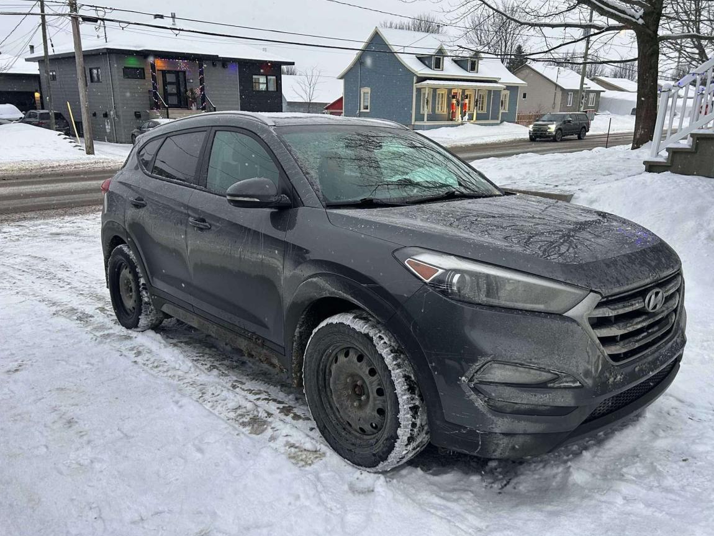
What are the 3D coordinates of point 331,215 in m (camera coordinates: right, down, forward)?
(-0.14, -0.29, 3.05)

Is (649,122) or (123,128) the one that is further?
(123,128)

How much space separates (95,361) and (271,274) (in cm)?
188

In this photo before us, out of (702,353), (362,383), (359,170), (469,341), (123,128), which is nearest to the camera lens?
(469,341)

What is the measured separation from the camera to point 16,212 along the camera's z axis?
36.6 feet

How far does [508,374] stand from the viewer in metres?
2.42

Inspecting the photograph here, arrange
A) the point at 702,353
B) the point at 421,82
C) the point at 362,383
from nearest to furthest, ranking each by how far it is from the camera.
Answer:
the point at 362,383 < the point at 702,353 < the point at 421,82

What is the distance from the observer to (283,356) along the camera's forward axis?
11.0 ft

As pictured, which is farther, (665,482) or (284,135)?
(284,135)

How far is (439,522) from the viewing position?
2539mm

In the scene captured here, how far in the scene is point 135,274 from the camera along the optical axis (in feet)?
15.5

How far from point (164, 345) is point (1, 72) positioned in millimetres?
48385

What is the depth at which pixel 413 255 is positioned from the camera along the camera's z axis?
262cm

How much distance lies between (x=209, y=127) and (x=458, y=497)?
2.98 m

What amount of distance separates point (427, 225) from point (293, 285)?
0.84 meters

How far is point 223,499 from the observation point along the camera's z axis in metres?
2.71

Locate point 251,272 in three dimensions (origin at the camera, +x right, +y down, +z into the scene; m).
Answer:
(-0.65, 0.03, 3.45)

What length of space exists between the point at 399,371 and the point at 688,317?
3.58 metres

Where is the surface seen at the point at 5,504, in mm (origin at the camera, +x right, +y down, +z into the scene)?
(-1685, 1136, 2703)

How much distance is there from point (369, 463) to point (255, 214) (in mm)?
1604

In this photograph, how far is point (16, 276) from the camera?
6.54 meters

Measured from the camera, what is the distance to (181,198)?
407 cm

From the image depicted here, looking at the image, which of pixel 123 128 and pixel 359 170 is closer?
pixel 359 170
